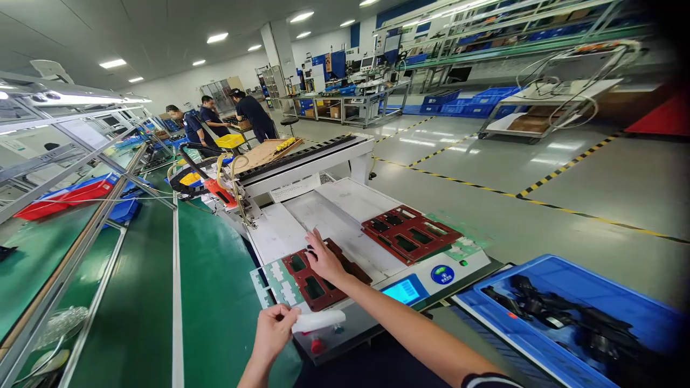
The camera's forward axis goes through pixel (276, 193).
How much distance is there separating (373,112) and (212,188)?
4395 millimetres

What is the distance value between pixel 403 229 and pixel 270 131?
2.748m

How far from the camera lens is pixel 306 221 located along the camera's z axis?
2.715 ft

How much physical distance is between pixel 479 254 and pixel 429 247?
288 millimetres

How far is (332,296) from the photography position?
1.555 ft

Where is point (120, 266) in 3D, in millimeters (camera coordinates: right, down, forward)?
(-1011, 629, 1105)

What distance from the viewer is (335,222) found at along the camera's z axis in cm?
78.3

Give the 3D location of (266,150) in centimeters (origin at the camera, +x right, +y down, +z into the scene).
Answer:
(-13.1, -77.0, 230.1)

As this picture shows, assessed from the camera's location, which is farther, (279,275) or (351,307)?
(279,275)

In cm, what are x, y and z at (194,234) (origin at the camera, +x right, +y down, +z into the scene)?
(-57.6, 38.4, 119.9)

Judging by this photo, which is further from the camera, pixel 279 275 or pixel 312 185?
pixel 312 185

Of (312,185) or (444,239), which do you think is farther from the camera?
(312,185)

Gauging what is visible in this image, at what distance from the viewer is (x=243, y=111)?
2676mm

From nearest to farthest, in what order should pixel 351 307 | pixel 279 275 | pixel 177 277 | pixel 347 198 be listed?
pixel 351 307
pixel 279 275
pixel 347 198
pixel 177 277

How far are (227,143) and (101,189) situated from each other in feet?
7.303

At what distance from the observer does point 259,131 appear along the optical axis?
2894mm

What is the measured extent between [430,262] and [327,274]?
1.418ft

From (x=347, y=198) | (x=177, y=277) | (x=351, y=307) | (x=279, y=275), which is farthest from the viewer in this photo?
(x=177, y=277)

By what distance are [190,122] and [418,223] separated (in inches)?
133.67

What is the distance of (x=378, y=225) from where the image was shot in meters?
0.619

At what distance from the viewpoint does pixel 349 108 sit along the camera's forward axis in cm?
391.4

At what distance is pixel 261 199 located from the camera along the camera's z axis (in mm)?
1223

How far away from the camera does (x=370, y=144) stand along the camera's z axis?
0.752m
